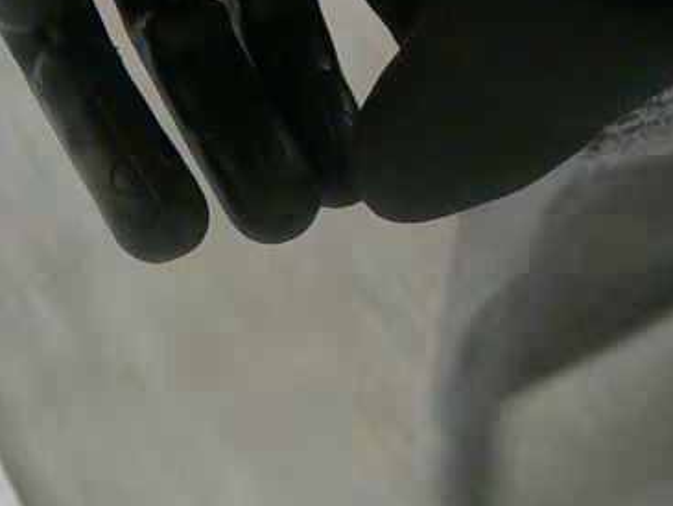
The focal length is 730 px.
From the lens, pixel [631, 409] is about 549 millimeters away.
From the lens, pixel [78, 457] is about 564 millimeters away.
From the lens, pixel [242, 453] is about 558 millimeters away.
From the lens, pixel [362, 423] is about 556 millimeters away.
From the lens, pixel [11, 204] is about 588 millimeters away.
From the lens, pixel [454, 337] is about 559 millimeters away.
